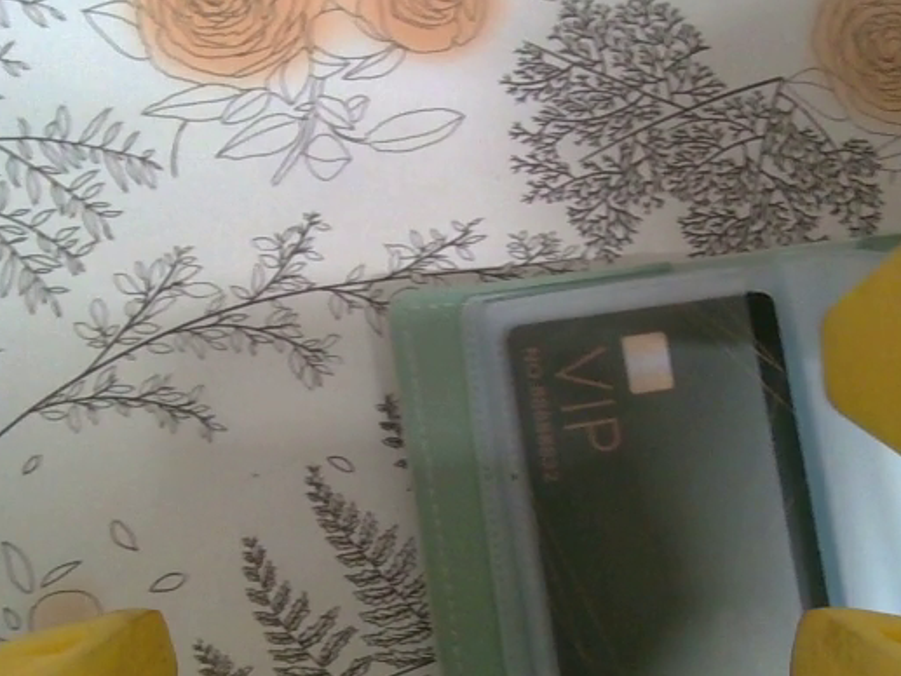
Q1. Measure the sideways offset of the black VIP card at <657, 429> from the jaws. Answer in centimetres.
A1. Right by 2.9 centimetres.

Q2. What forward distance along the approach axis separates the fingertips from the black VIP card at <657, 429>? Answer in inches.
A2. 1.7 inches.

